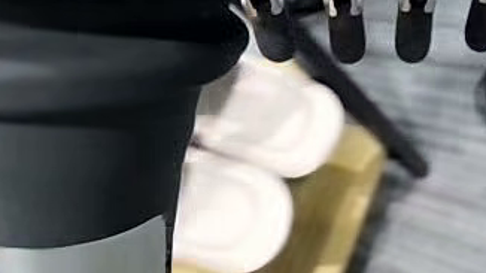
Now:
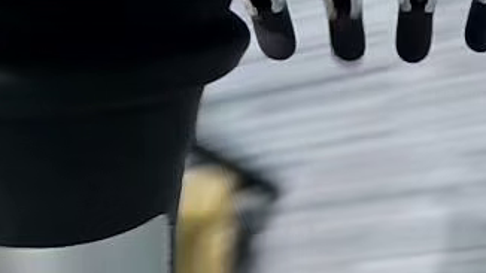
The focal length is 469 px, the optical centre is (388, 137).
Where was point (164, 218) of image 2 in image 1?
on the gripper
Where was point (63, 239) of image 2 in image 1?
on the gripper
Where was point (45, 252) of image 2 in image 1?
on the gripper
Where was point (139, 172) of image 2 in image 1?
on the gripper
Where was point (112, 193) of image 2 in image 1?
on the gripper
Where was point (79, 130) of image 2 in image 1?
on the gripper
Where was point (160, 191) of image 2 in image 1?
on the gripper
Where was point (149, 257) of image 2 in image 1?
on the gripper
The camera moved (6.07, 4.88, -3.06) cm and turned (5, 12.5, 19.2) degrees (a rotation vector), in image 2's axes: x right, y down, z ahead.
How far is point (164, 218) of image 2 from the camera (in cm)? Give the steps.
Match in image 1: it moves with the camera, so can't triangulate
Depth: about 7.3 cm
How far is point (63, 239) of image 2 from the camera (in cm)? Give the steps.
Match in image 1: it moves with the camera, so can't triangulate
Depth: about 6.4 cm
